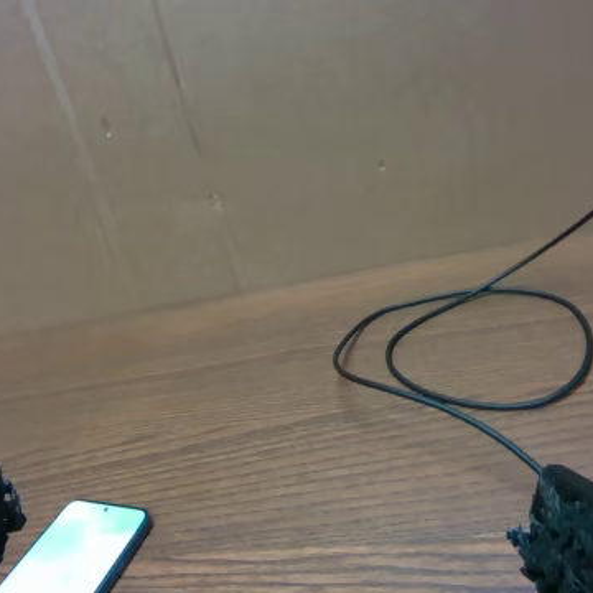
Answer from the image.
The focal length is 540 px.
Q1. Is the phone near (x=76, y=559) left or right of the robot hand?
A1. Pretty sure it's left.

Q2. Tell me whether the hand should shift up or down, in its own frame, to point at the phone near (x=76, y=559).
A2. Shift down.

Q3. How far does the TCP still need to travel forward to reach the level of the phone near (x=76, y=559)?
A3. Something like 6.5 in.

